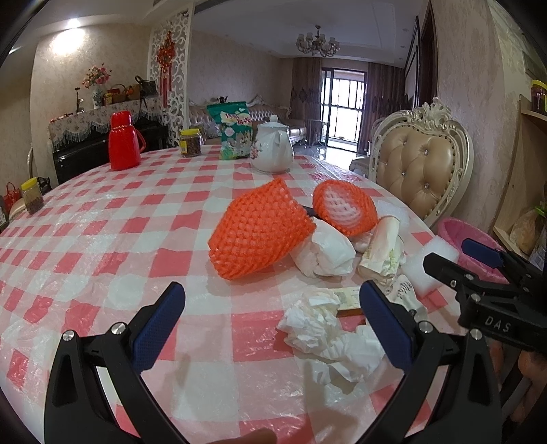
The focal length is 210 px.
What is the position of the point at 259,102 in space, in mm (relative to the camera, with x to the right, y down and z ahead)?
(-320, -3003, 4590)

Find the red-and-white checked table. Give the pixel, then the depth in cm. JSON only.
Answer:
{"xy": [102, 245], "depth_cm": 27.8}

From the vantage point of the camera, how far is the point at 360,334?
160 mm

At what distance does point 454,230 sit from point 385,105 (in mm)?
5038

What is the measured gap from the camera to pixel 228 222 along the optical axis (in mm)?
213

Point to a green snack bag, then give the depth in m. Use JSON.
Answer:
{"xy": [236, 131], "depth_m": 0.675}

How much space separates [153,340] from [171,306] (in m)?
0.024

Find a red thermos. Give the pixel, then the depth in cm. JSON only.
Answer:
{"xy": [123, 141], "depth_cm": 61.1}

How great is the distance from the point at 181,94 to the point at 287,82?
4161 mm

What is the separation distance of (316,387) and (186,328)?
0.447 feet

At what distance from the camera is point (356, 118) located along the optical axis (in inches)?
186.55

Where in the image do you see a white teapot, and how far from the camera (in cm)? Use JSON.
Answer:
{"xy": [273, 147], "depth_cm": 54.0}

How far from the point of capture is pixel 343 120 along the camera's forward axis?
16.256ft

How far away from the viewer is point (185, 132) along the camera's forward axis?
728 mm

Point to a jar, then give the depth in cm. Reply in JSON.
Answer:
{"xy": [191, 142], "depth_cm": 73.6}

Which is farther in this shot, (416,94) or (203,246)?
(416,94)

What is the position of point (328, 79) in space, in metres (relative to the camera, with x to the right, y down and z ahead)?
(1.506, -3.924, 4.554)

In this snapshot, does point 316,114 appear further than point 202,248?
Yes

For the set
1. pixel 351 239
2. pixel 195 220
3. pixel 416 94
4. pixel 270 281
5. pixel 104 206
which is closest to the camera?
pixel 270 281

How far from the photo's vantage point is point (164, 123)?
7.639 feet

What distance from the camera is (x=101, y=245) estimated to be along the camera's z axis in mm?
278

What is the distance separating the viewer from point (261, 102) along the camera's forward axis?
15.196ft
